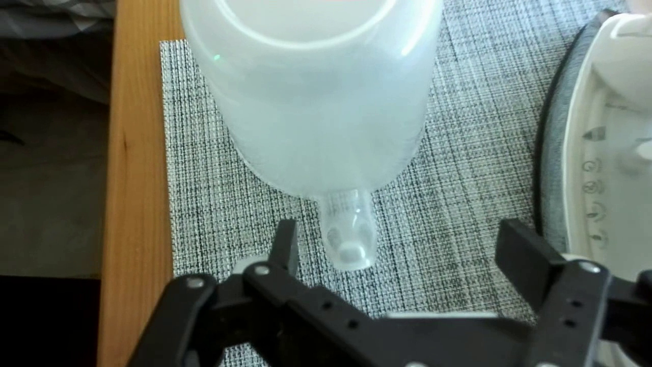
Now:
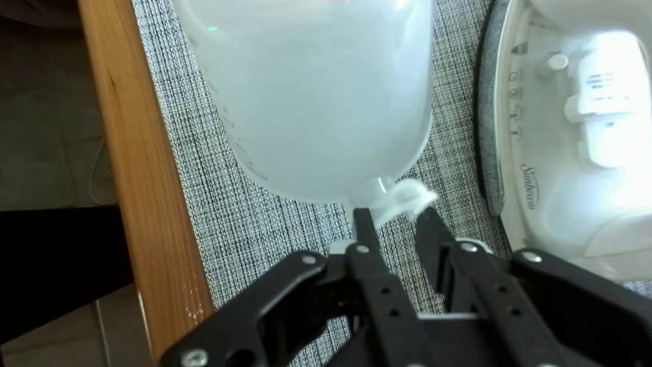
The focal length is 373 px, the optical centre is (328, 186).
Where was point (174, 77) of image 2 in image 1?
[189, 144]
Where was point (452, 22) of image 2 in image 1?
[505, 104]
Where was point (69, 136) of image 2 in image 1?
hidden
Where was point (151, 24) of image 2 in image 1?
[175, 90]
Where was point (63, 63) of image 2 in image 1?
hidden
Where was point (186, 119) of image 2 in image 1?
[193, 189]
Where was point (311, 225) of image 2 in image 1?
hidden
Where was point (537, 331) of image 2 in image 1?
on the gripper
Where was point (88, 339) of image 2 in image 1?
out of view
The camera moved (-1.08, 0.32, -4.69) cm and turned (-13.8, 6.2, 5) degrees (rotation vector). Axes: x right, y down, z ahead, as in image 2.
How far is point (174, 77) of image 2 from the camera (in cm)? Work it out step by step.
Same point in image 1: (189, 144)
Lens distortion: small
With the camera's turn undone = (189, 144) rotated by (13.8, -6.2, -5) degrees = (124, 60)
Shift in x = 124 − 174 = -50 px
Pixels from centre = 124 − 328 = -204 px
Depth = (focal length × move right − pixels from centre × move ahead) / shift = (373 × (-1.08) − (-204) × (-4.69)) / (-50) = (-402.84 − 956.76) / (-50) = -1359.6 / (-50) = 27.2 cm
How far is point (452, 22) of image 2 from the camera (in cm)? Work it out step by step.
Same point in image 1: (505, 104)
Lens distortion: small
With the camera's turn undone = (505, 104) rotated by (13.8, -6.2, -5) degrees = (459, -6)
Shift in y = -6 − 22 = -28 px
Pixels from centre = -6 − 186 = -192 px
Depth = (focal length × move down − pixels from centre × move ahead) / shift = (373 × 0.32 − (-192) × (-4.69)) / (-28) = (119.36 − 900.48) / (-28) = -781.12 / (-28) = 27.9 cm
